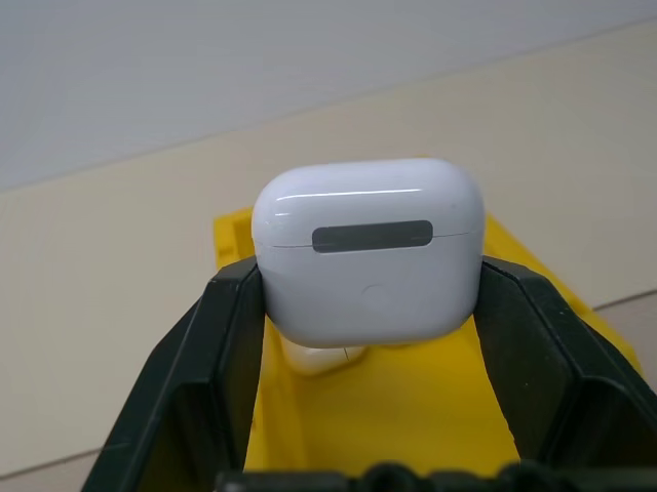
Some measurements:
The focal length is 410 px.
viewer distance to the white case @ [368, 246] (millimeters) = 83
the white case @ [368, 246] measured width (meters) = 0.05
